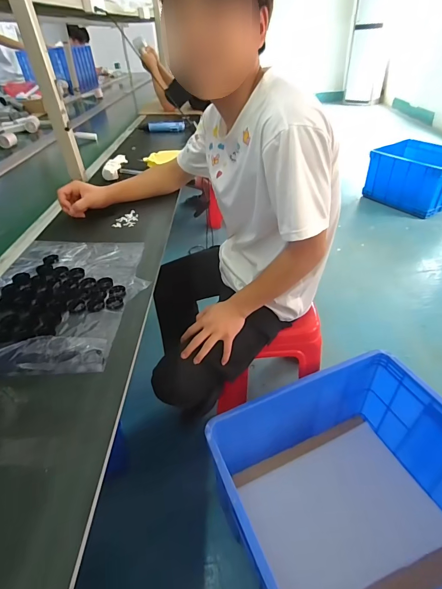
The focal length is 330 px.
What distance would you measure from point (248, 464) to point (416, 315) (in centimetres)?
100.8

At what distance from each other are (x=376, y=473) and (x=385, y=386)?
1.016ft

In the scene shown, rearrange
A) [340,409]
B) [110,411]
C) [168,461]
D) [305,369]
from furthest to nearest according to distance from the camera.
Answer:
[168,461] > [340,409] > [305,369] > [110,411]

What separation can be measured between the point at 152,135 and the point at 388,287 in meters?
1.36

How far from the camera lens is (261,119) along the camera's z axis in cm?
59.0

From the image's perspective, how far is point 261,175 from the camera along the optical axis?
0.64 meters

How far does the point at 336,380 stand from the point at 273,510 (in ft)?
1.94

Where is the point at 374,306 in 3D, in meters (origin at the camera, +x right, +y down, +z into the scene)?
(0.777, 0.059, 1.671)

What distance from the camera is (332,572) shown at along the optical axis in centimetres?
109.2

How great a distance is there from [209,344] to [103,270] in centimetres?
28.2

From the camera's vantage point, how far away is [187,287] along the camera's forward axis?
1.15 meters

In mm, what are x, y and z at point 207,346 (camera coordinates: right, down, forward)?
(-30, 118, 757)

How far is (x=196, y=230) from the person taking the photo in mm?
2390

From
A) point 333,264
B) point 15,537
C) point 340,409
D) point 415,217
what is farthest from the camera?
point 415,217

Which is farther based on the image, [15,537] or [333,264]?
[333,264]

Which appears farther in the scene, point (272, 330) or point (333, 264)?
point (333, 264)

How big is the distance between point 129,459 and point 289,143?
1.08 meters

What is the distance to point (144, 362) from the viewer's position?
4.019 ft

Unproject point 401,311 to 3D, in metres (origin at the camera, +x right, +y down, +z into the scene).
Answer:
(0.837, 0.080, 1.525)

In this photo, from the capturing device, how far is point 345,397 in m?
1.09

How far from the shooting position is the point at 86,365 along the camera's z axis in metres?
0.47

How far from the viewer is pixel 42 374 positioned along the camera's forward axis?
0.46 meters

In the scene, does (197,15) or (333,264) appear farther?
(333,264)
